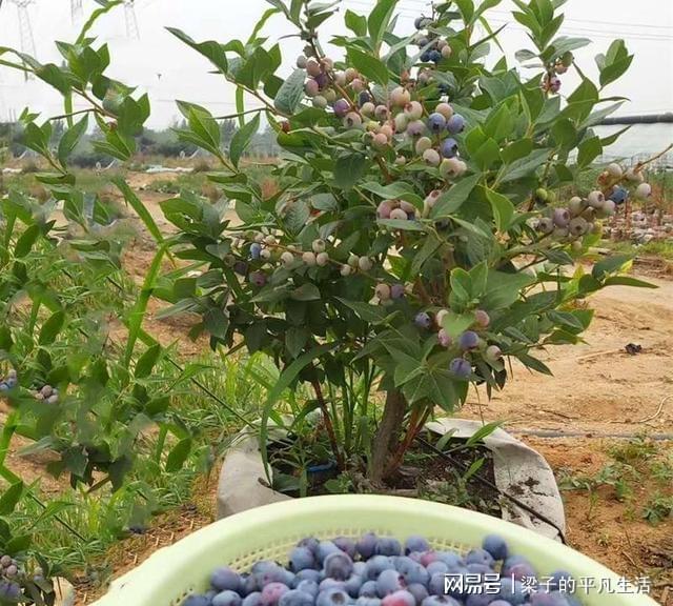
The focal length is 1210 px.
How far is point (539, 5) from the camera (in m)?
1.144
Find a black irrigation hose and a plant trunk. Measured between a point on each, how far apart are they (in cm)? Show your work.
Black irrigation hose: at (494, 488), depth ~ 137.8 cm
Plant trunk: at (387, 435), depth ~ 131.4 cm
Offset across the image ~ 14.2 cm
Depth offset = 137.8 - 131.4 = 6.4 cm
Distance = sqrt(offset across the image**2 + depth offset**2) = sqrt(14.2**2 + 6.4**2) = 15.6 cm
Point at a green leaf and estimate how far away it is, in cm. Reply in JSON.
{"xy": [243, 139], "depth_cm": 116.0}
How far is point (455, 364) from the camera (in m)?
1.041
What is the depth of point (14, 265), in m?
1.284
